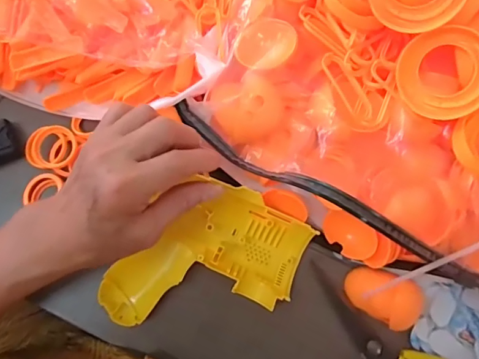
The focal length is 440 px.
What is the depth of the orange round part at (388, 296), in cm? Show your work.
Endpoints: (348, 272), (420, 317)
True size ≈ 6.1 cm
Apparent size = sqrt((420 - 348)^2 + (317 - 272)^2) = 85 px
Depth = focal length * true size / apparent size = 440 * 6.1 / 85 = 31.6 cm
